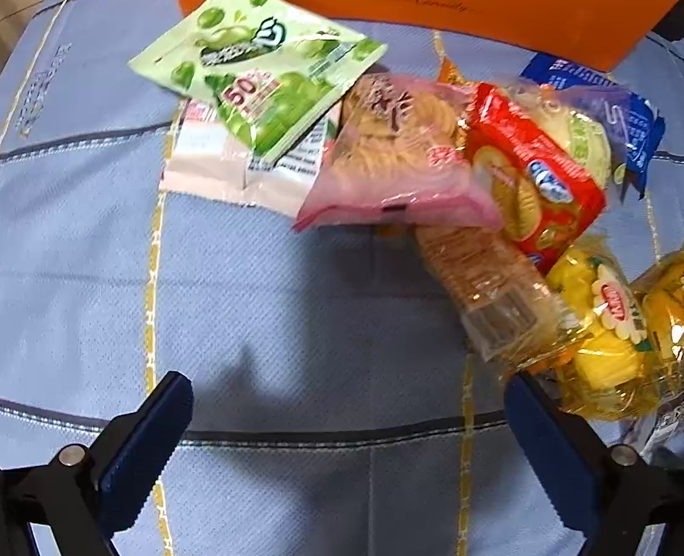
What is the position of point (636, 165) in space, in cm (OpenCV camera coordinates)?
(17.1, -6.5, 16.4)

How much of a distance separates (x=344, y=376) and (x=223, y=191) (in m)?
0.106

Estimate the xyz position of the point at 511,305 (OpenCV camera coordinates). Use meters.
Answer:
(0.064, 0.011, 0.134)

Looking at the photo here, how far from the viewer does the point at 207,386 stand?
0.168 meters

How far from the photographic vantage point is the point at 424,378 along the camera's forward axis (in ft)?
0.577

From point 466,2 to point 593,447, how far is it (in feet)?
0.810

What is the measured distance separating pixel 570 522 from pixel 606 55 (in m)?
0.313

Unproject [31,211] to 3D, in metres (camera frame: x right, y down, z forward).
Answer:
(-0.193, -0.040, 0.174)

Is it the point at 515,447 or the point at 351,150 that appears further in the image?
the point at 515,447

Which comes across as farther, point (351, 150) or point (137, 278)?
point (137, 278)

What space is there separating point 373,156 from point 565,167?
7.6cm

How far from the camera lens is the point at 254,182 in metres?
0.168

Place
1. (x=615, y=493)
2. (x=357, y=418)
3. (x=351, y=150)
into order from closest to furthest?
1. (x=615, y=493)
2. (x=351, y=150)
3. (x=357, y=418)

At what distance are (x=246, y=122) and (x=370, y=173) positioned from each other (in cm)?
6.1

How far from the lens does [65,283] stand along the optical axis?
16.9 cm

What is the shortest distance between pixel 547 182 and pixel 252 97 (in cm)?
12.8

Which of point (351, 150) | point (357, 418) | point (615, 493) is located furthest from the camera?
point (357, 418)

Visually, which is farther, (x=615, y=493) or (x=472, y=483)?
(x=472, y=483)

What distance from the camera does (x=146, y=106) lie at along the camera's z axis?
0.190 meters

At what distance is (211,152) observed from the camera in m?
0.163

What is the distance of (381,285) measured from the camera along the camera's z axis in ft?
0.596

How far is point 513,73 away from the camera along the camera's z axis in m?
0.213

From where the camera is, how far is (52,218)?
0.174 meters
